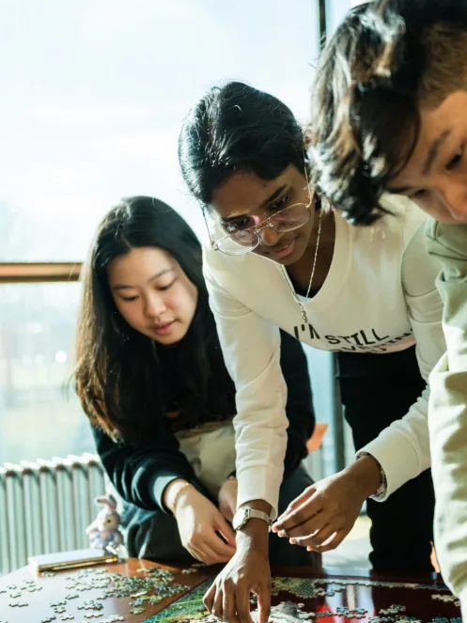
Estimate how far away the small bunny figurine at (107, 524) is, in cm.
276.6
